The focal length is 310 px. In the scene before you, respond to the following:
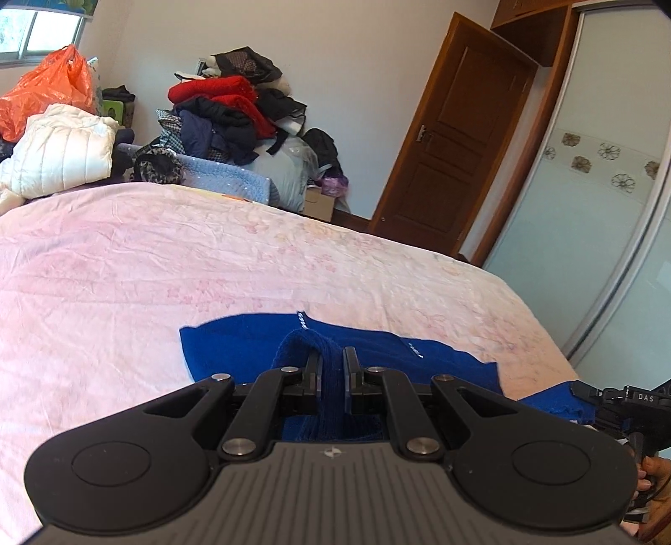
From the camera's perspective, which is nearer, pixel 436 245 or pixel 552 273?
pixel 552 273

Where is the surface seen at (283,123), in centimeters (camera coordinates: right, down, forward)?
(-31.4, -100.3, 184.5)

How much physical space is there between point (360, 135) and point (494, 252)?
1.419m

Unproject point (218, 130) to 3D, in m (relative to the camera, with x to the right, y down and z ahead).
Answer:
(-0.630, -0.824, 1.528)

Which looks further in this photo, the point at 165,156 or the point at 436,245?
the point at 436,245

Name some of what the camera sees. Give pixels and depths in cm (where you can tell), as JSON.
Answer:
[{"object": "orange plastic bag", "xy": [46, 92]}, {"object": "royal blue knit garment", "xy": [378, 352], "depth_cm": 44.9}, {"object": "brown wooden door", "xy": [453, 138], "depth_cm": 233.8}, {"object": "wide bed", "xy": [168, 273], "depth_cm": 43.5}, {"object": "white quilted jacket", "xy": [63, 155]}, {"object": "frosted sliding wardrobe door", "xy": [587, 201], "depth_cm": 94.7}]

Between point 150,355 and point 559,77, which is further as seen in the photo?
point 559,77

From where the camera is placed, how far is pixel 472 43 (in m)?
1.874

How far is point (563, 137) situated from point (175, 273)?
1656 millimetres

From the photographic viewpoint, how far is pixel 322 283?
57.2cm

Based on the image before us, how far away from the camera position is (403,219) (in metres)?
2.676

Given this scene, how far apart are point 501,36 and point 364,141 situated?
1644mm

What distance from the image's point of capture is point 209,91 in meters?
1.469

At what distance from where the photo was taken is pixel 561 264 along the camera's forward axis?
105.7 cm

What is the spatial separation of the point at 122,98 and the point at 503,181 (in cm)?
332.6

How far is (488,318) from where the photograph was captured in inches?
26.88

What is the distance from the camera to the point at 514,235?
4.643ft

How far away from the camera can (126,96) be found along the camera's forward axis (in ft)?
6.091
